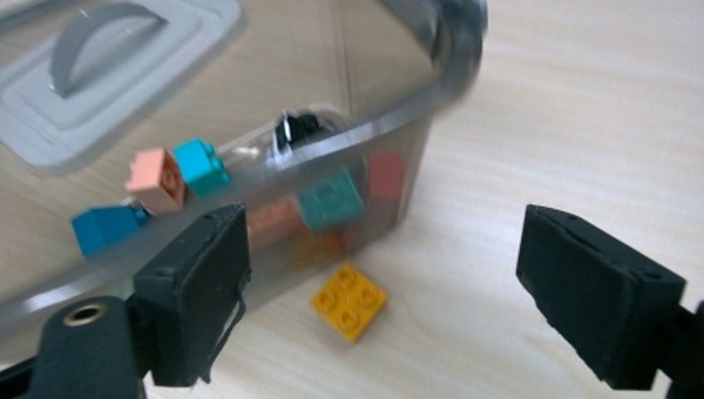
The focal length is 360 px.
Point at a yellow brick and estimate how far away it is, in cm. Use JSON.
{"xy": [349, 300], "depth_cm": 19.8}
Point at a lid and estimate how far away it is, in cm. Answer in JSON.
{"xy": [107, 57], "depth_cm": 34.7}
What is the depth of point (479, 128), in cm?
26.8
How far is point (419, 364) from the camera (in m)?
0.20
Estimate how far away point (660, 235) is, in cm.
21.5
